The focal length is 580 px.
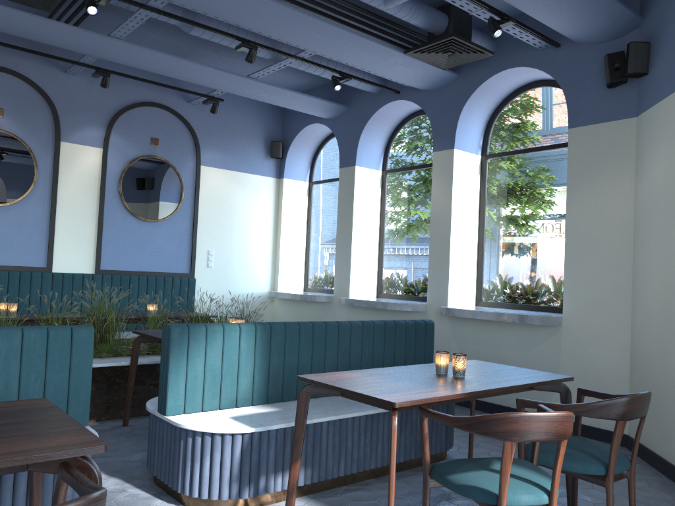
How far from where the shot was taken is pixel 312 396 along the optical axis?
3837 mm

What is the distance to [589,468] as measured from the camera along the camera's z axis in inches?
105

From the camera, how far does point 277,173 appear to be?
8.77 m

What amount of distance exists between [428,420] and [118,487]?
1.98 m

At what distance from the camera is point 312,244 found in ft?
29.2

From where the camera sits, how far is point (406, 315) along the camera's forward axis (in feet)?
21.7

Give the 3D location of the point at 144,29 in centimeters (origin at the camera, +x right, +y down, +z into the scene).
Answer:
(-214, -249, 650)

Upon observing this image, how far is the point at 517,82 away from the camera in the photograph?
6.09 m

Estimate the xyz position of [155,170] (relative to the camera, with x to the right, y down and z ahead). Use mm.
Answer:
(-2346, -1060, 7550)

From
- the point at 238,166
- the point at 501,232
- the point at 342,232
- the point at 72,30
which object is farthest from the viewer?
the point at 238,166

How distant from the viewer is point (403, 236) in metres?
7.43

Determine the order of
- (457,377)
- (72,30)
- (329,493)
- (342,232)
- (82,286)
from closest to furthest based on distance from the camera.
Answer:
1. (457,377)
2. (329,493)
3. (72,30)
4. (82,286)
5. (342,232)

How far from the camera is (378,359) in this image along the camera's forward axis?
421cm

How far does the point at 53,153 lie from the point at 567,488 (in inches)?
247

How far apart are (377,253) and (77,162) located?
385 cm

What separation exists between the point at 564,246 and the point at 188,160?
488 cm

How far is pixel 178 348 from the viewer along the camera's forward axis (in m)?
3.24

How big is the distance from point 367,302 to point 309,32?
300cm

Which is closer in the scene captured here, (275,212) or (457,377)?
(457,377)

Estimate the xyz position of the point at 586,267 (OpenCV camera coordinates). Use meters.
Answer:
(2.15, 0.12, 5.04)

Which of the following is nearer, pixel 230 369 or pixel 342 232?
pixel 230 369

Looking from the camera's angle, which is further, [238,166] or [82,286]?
[238,166]

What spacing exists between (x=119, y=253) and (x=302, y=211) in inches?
111
